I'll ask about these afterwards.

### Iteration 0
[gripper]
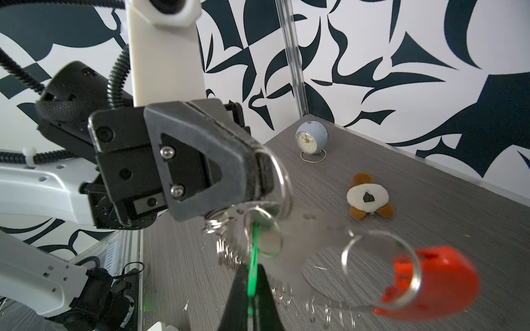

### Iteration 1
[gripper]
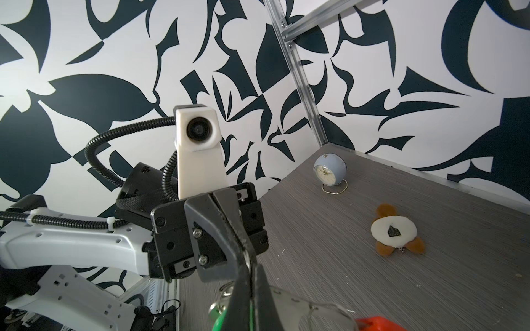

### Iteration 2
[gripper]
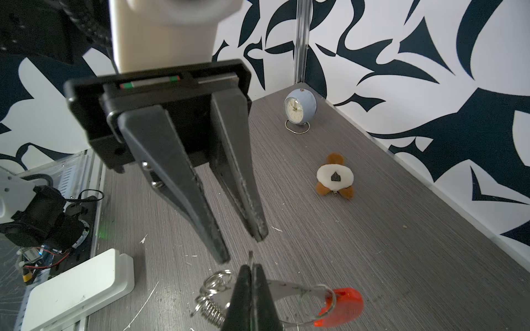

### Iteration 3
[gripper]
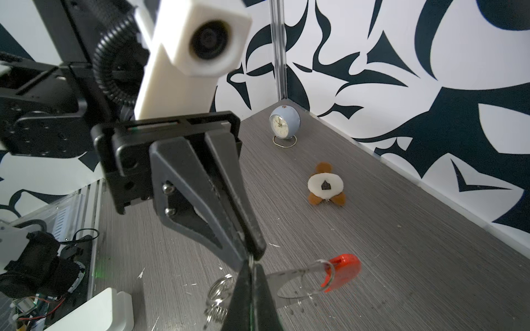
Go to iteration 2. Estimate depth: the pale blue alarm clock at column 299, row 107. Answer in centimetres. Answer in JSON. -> {"result_cm": 49.6}
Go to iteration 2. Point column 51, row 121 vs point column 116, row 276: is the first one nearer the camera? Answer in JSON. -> {"result": false}
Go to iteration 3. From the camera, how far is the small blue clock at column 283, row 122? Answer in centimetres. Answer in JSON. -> {"result_cm": 51.8}
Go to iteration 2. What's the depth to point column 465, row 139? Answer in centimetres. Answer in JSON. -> {"result_cm": 34.7}
